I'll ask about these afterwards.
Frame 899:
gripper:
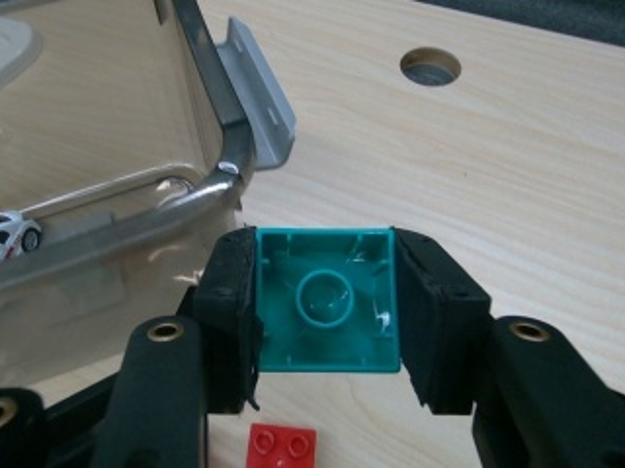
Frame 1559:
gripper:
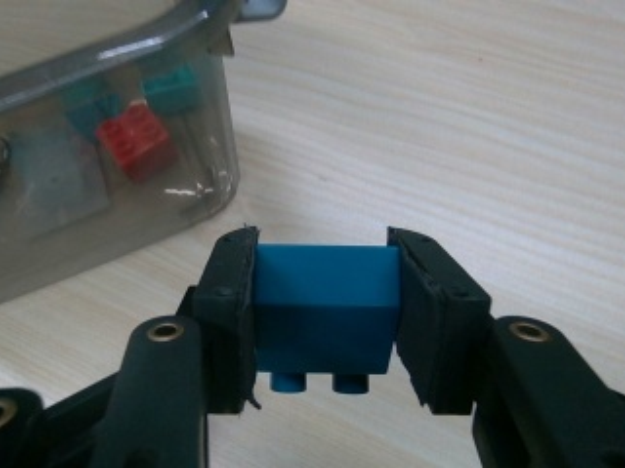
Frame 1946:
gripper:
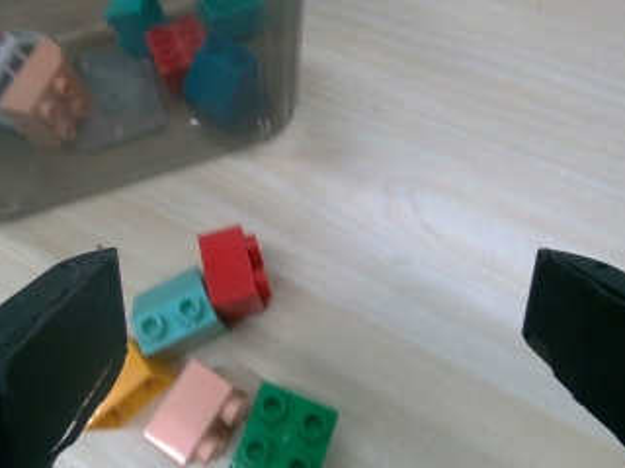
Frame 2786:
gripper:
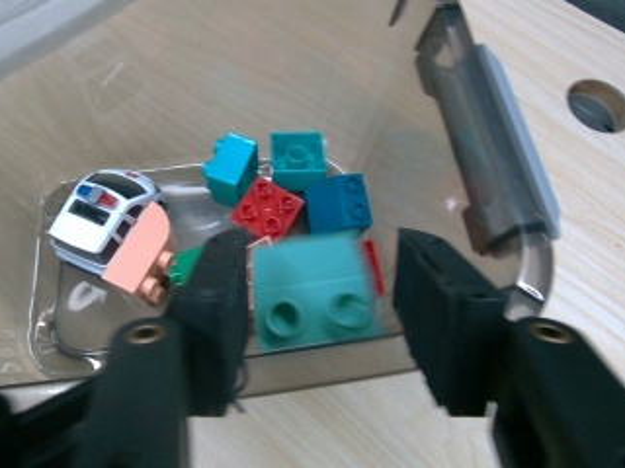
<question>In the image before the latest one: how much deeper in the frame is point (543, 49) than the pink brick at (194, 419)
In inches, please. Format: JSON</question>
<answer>{"value_in": 4.3}</answer>
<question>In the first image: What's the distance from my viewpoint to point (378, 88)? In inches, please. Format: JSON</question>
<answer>{"value_in": 13.7}</answer>
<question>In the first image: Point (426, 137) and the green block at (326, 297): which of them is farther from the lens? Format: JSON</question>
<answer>{"value": "point (426, 137)"}</answer>
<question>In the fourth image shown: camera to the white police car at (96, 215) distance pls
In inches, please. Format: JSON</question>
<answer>{"value_in": 8.2}</answer>
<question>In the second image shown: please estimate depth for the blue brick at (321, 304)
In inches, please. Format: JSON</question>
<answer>{"value_in": 3.5}</answer>
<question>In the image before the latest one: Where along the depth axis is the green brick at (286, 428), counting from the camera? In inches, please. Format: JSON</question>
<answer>{"value_in": 6.2}</answer>
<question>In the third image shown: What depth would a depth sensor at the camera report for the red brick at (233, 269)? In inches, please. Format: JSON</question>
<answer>{"value_in": 6.7}</answer>
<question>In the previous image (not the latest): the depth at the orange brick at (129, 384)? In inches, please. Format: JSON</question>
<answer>{"value_in": 6.1}</answer>
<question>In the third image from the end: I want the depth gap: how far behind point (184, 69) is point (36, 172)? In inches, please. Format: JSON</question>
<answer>{"value_in": 4.3}</answer>
